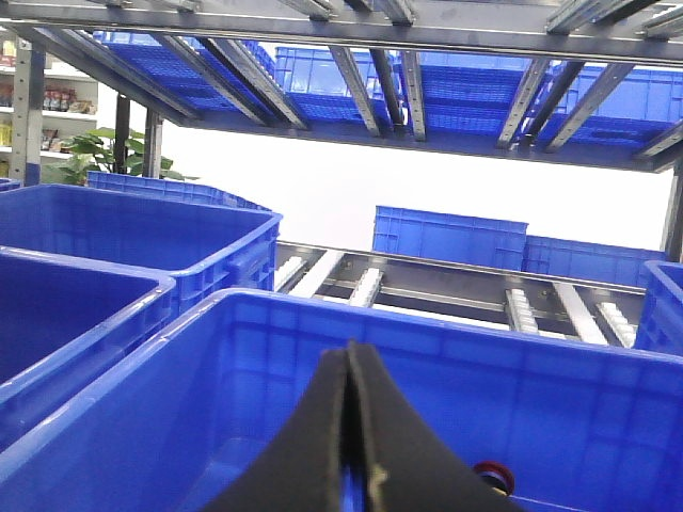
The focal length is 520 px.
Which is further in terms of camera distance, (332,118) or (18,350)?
(332,118)

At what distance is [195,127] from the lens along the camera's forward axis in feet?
7.23

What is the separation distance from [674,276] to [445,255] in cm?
78.2

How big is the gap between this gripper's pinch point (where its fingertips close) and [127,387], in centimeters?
29.0

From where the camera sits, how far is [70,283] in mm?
534

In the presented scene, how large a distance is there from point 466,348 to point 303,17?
0.94 meters

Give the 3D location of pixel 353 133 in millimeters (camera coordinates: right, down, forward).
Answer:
(62, -435, 2079)

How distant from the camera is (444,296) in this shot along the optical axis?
113.8 centimetres

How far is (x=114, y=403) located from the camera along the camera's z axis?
346mm

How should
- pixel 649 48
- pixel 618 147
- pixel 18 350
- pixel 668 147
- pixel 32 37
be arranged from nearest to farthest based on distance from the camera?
1. pixel 18 350
2. pixel 649 48
3. pixel 32 37
4. pixel 668 147
5. pixel 618 147

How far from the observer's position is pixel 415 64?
1327mm

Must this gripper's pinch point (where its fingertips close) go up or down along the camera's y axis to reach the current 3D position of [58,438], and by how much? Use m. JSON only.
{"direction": "down", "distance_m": 0.078}

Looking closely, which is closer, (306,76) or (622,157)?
(306,76)

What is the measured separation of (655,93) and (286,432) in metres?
1.87

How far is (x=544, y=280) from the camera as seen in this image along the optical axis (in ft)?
3.55

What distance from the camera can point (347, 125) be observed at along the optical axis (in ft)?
6.80

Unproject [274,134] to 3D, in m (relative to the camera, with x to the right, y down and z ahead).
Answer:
(-0.257, -0.441, 2.133)

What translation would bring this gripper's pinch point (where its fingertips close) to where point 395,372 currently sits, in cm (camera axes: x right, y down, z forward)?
(4.9, 8.6, 36.4)

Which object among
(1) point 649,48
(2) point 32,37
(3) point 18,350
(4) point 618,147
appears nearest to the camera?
(3) point 18,350

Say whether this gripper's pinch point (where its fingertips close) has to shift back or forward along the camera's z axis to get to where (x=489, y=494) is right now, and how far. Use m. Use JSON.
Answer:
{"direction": "back", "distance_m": 0.053}

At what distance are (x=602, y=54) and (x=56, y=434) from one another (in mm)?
1139

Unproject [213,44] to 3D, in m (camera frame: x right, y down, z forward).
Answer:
(-0.319, -0.512, 1.358)

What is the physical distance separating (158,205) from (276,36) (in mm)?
563

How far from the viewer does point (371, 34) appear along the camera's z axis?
1.15 metres

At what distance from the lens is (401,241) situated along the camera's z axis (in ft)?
4.89

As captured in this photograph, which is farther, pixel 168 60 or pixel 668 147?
pixel 668 147

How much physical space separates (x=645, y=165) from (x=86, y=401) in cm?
205.3
